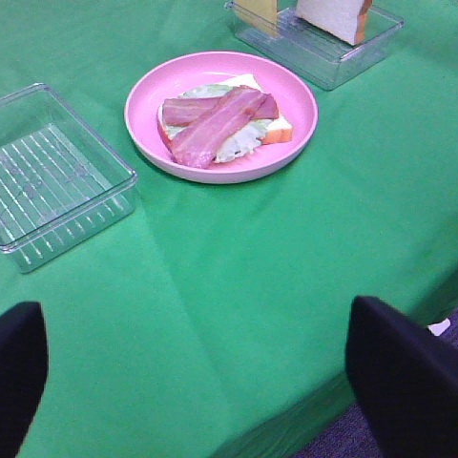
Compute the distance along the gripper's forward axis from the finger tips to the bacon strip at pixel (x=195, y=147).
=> 37.4 cm
